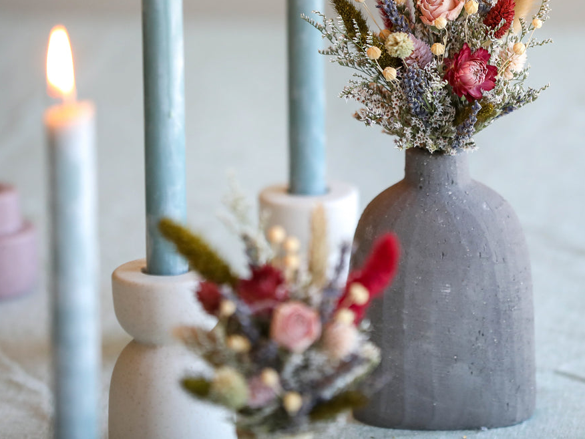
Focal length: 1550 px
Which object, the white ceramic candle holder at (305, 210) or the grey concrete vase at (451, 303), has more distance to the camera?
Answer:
white ceramic candle holder
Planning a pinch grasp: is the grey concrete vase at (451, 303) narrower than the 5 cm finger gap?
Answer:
No.
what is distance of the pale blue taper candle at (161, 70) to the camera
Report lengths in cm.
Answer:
83.9
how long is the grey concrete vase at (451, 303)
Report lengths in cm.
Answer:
15.4
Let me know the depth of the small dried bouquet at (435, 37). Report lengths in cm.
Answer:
84.3
